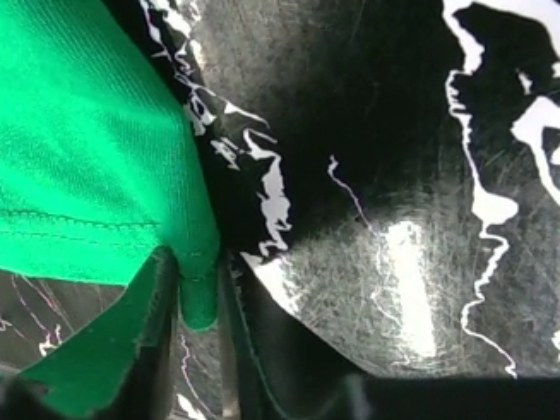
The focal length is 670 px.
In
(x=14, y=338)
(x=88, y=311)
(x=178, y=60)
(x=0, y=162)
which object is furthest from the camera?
(x=14, y=338)

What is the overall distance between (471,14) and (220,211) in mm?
67

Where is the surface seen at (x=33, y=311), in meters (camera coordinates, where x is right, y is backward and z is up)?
(-0.080, -0.212, -0.033)

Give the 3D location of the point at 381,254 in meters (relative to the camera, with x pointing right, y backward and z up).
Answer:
(0.019, -0.131, -0.008)

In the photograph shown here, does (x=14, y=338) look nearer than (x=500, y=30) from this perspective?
No

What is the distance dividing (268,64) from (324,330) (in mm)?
70

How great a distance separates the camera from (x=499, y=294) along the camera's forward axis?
0.127 meters

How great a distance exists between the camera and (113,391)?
2.90 inches

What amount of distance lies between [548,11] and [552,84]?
0.44 inches

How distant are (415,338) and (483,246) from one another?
0.033 metres

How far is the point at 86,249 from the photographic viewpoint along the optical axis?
0.506ft

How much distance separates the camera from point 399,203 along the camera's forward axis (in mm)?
120

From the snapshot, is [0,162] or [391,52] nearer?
[391,52]

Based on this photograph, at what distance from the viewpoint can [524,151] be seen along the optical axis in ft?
0.340

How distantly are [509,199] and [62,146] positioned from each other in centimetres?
8.4

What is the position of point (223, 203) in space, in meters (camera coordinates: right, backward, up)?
(-0.012, -0.138, 0.002)

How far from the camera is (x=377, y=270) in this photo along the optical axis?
0.442 ft

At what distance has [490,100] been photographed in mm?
100

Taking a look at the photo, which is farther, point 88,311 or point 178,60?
point 88,311

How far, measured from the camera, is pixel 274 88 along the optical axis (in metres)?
0.112

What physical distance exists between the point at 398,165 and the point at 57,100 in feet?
0.206

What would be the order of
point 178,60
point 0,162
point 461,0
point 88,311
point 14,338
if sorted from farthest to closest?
point 14,338 → point 88,311 → point 0,162 → point 178,60 → point 461,0

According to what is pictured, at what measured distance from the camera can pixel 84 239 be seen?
152 mm
